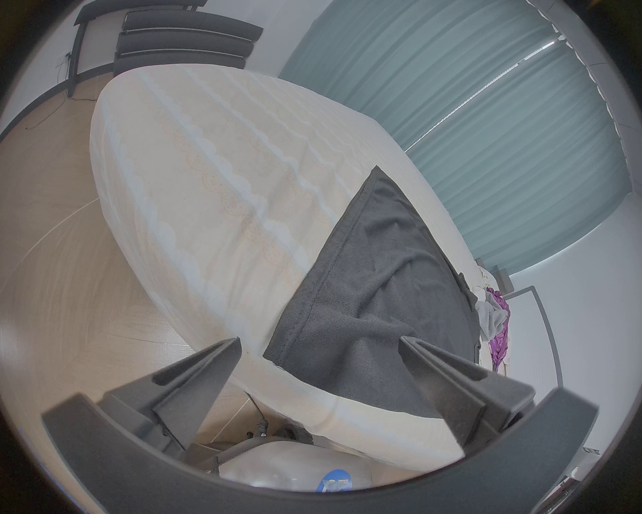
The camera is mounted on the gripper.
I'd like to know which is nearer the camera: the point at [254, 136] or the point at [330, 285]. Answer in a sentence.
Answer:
The point at [330, 285] is in front.
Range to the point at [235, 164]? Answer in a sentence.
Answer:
It's roughly 144 mm from the lens.
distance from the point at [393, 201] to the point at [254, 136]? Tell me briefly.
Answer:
~276 mm
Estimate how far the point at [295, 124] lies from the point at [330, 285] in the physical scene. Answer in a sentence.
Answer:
I'd say 276 mm.
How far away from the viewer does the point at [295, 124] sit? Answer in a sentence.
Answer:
It's 250 mm away.
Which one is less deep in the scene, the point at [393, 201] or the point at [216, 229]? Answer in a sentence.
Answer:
The closer one is the point at [216, 229].
